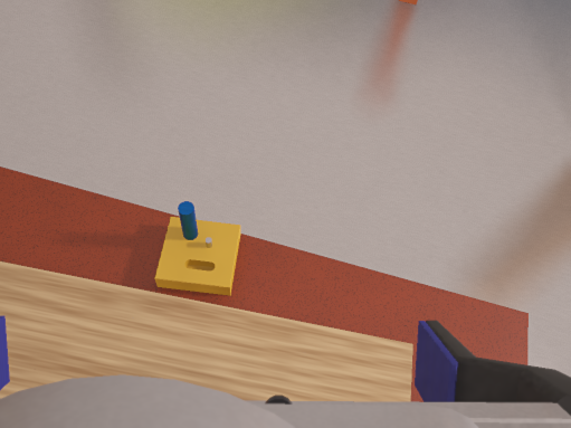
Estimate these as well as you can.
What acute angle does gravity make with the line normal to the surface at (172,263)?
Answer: 0 degrees
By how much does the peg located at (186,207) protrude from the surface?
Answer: 2 inches
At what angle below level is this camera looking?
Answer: 58 degrees
